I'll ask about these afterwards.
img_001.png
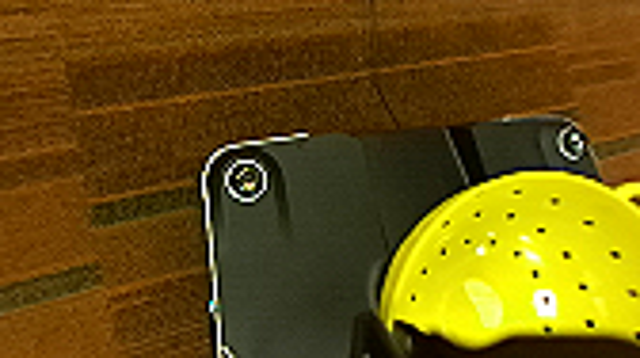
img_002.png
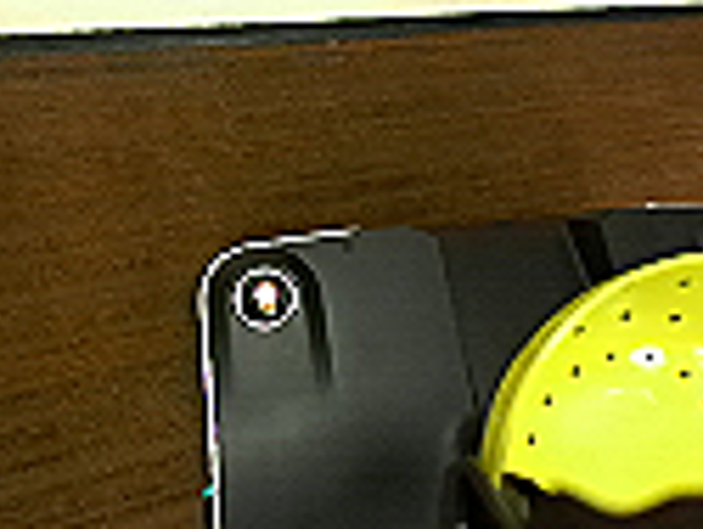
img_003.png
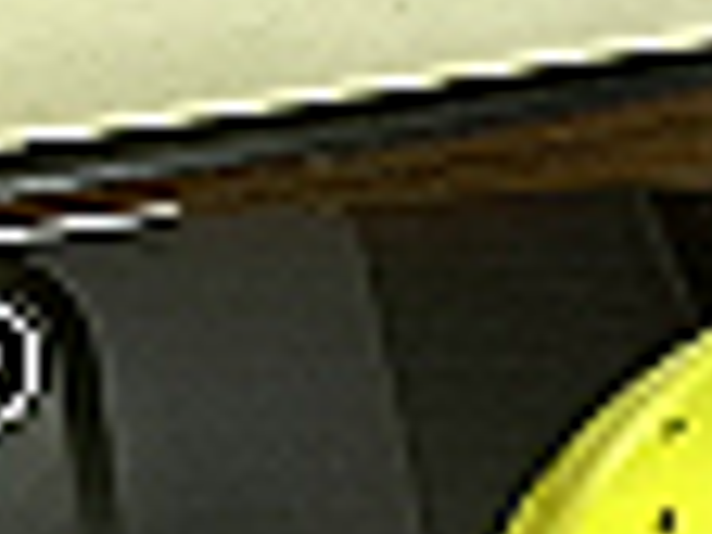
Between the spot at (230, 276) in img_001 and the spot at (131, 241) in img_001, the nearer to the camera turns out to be the spot at (230, 276) in img_001.
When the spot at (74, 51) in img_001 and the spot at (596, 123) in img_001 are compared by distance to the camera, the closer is the spot at (74, 51) in img_001.
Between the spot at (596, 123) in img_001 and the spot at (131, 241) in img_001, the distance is 125.6 cm.
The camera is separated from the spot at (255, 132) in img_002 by 74.0 cm.
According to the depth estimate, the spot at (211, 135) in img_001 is 74.6 cm from the camera.
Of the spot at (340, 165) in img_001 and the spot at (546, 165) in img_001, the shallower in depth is the spot at (340, 165) in img_001.
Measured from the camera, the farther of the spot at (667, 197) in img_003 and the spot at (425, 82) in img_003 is the spot at (425, 82) in img_003.
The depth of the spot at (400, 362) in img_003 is 55.7 cm.
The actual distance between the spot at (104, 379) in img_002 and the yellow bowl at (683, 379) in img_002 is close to 54.9 cm.
